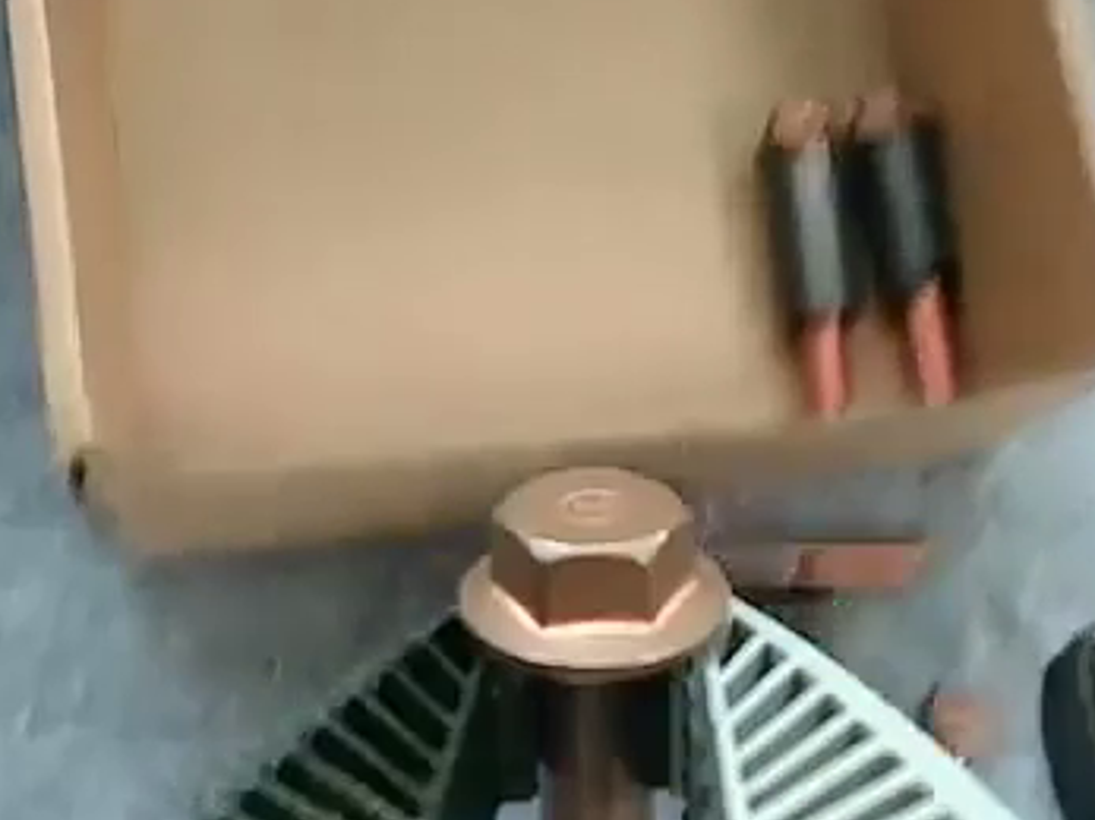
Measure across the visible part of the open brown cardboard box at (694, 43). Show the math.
Real size: about 18.2 cm
Endpoints: (15, 108), (1083, 7)
Size in the image = sqrt((1083 - 15)^2 + (108 - 7)^2) = 1073 px
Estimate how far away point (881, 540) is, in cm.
28.7
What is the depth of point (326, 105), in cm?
29.0
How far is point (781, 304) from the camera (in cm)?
29.6
